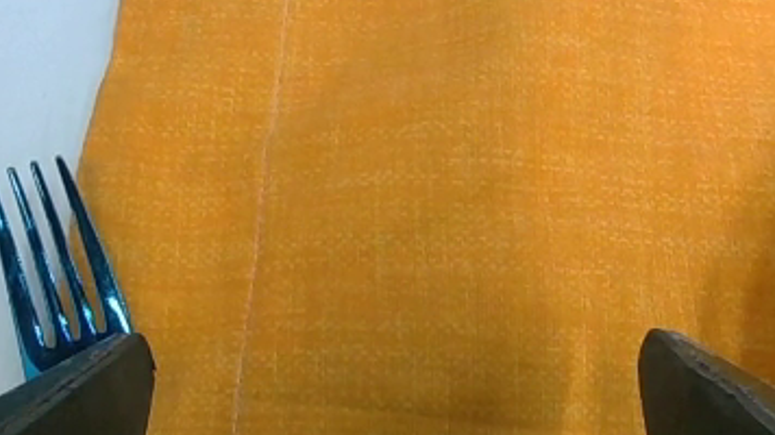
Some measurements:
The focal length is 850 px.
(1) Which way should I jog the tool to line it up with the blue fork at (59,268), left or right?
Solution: Left
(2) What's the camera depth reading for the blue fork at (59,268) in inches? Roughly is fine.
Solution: 8 inches
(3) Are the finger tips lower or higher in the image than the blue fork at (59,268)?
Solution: Lower
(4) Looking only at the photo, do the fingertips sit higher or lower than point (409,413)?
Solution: Higher
